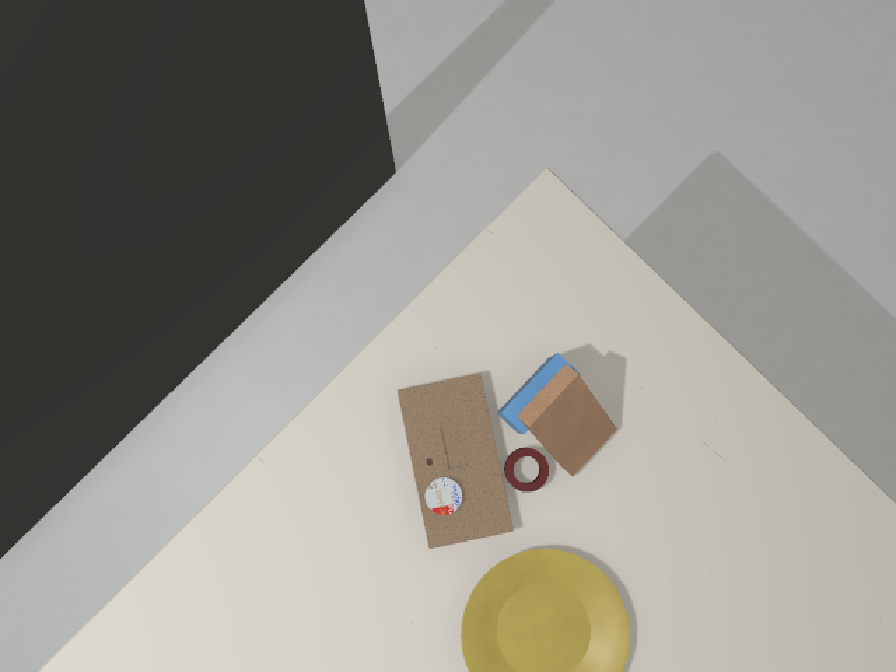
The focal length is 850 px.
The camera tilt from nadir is 5 degrees.
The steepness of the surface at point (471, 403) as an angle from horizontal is 0 degrees.
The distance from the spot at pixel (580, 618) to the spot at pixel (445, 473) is 9 in.
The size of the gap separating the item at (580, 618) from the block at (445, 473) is 1 in.
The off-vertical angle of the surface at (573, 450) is 38 degrees.
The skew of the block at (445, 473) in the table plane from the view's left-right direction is 78 degrees.
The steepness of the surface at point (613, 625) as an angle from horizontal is 25 degrees.
